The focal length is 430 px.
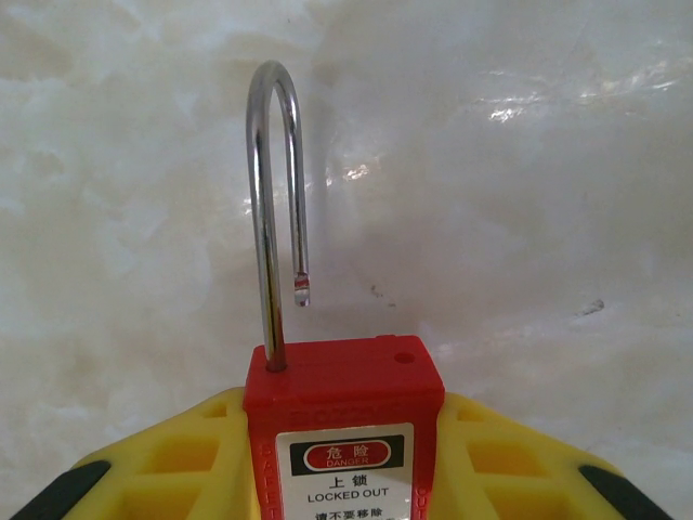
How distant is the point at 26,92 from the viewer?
0.394 ft

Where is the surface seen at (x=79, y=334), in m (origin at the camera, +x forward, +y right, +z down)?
(0.143, -0.088, 0.024)

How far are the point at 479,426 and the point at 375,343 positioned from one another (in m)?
0.027

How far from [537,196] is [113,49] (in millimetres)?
117

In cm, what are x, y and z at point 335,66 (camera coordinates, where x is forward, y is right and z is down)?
(10.5, -0.1, -4.9)

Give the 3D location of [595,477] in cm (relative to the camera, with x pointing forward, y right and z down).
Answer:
(6.1, 3.7, 3.1)

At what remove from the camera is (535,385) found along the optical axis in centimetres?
12.1

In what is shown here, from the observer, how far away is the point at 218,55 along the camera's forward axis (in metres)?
0.109

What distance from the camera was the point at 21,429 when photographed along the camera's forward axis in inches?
6.36

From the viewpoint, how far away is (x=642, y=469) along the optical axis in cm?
12.4

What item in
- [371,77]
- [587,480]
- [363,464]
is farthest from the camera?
[371,77]

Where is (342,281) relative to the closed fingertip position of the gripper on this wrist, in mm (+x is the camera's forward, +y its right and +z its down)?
(28, 0, -29)

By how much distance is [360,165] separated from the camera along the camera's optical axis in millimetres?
111

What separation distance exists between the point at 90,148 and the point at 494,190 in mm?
113

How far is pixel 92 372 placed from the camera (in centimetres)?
14.7

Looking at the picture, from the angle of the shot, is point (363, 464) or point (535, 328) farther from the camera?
point (535, 328)

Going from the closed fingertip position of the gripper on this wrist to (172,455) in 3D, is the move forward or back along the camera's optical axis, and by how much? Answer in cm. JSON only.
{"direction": "back", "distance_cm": 2.1}

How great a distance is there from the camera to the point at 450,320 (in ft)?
0.393

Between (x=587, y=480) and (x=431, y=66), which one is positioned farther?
(x=431, y=66)

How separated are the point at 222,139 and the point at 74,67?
0.150 ft

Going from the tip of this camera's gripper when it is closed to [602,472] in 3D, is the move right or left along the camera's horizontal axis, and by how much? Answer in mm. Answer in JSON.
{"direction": "right", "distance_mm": 38}

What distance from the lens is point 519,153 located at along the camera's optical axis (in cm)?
10.4

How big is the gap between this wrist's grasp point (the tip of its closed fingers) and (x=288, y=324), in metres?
0.042

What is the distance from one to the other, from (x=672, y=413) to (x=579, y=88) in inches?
3.64

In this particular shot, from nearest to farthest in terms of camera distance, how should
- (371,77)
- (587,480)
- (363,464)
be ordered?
1. (587,480)
2. (363,464)
3. (371,77)

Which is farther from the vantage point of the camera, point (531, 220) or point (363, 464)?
point (531, 220)

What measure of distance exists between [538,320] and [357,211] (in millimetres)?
57
